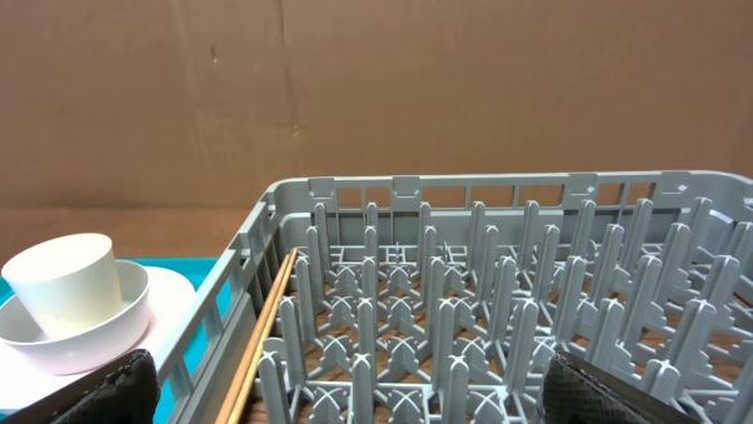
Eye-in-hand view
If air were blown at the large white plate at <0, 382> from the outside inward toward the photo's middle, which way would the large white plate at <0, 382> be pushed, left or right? right
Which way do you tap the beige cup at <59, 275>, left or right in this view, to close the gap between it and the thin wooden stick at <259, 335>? right
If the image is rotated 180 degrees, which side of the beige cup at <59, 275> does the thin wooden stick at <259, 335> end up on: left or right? left
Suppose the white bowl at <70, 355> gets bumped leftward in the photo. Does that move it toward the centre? no
